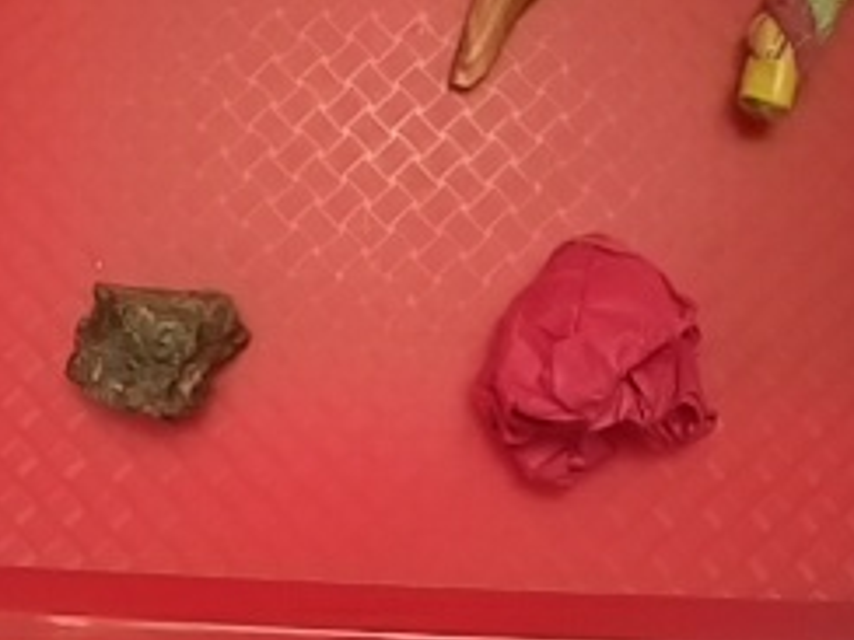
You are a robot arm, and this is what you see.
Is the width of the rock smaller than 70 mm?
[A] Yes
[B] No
A
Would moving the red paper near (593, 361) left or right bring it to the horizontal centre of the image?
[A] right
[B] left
B
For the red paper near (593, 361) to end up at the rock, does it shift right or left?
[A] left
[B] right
A
